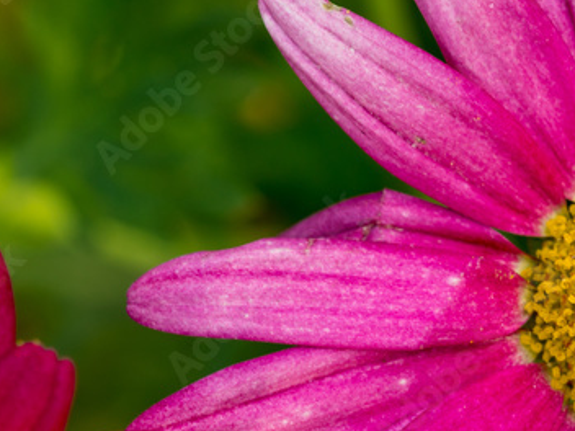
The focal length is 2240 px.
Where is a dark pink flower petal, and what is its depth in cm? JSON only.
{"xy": [335, 296], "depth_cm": 12.6}
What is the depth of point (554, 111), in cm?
13.1
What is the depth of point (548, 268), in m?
0.135
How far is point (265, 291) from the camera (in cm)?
12.4
